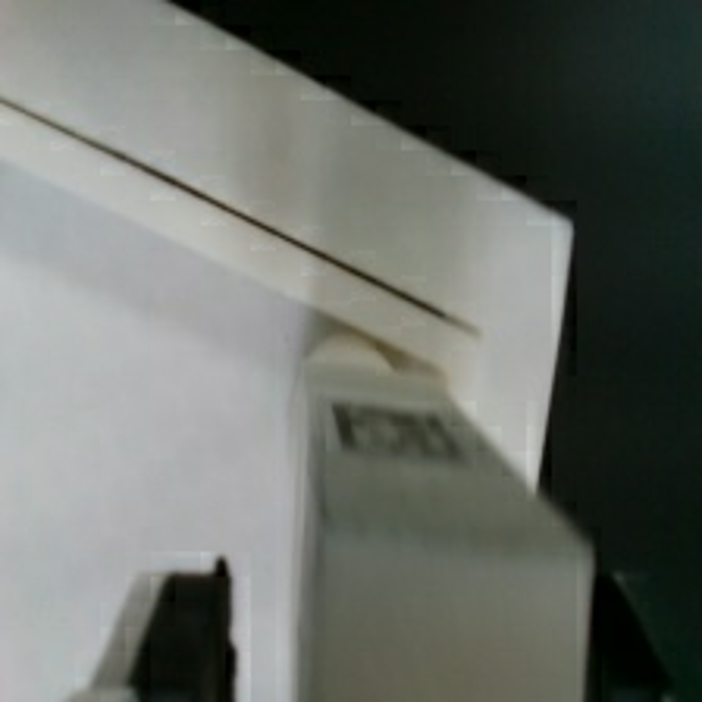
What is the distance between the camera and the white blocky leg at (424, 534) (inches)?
about 2.6 inches
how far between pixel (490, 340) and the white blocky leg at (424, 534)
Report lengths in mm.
about 65 millimeters
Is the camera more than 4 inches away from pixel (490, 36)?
yes
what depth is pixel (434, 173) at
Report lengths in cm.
about 11.9 centimeters
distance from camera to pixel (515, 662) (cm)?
about 6.9 centimeters
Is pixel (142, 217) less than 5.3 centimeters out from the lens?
no
